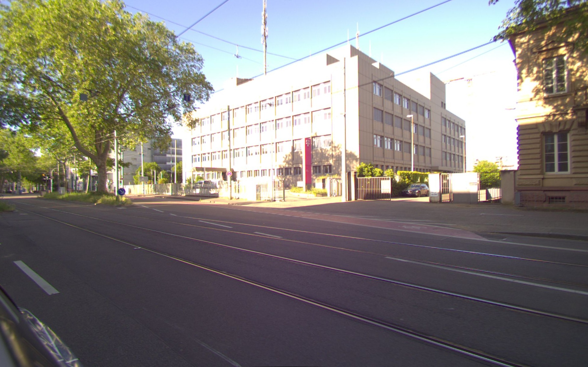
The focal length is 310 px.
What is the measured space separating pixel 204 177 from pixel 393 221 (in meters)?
58.1

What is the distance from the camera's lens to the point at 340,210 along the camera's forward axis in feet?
61.8

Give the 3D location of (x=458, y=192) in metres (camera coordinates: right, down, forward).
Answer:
(11.35, 0.67, 20.46)

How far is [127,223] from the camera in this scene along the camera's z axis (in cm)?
1323

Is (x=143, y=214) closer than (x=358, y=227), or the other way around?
(x=358, y=227)

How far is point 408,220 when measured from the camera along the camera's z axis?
13.5 m

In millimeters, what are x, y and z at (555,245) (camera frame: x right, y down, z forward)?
(6387, 1462, 7324)

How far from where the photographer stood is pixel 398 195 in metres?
33.2

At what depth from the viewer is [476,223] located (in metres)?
11.8

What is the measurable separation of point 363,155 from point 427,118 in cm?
3506

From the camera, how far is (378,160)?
5482 centimetres

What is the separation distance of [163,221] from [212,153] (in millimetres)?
66991

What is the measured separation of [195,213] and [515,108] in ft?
67.6

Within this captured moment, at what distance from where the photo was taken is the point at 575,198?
16.2 m

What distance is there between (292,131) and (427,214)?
1816 inches

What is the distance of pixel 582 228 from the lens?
33.3ft

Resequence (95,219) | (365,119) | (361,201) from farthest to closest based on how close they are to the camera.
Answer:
(365,119) → (361,201) → (95,219)

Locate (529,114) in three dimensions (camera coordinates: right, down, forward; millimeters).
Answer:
(13742, -3809, 17514)

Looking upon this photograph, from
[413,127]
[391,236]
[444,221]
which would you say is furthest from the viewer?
[413,127]

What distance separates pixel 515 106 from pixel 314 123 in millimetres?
38976

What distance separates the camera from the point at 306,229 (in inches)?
409

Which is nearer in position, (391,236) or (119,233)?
(391,236)

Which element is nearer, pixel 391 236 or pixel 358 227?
pixel 391 236
